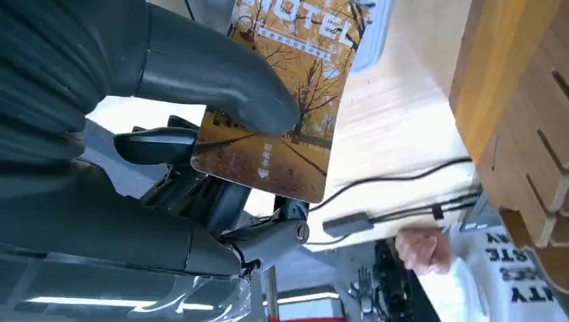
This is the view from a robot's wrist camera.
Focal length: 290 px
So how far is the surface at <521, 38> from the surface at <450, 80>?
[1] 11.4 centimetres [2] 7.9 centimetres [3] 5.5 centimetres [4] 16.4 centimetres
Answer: 2
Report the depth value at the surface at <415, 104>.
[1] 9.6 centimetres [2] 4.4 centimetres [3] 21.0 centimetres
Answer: 3
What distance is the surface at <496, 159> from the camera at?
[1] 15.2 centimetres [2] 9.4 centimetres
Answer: 1
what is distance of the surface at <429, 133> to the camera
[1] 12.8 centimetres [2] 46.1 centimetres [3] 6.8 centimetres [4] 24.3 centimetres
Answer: 4
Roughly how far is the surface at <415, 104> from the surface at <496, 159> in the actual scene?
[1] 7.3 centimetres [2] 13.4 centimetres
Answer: 1
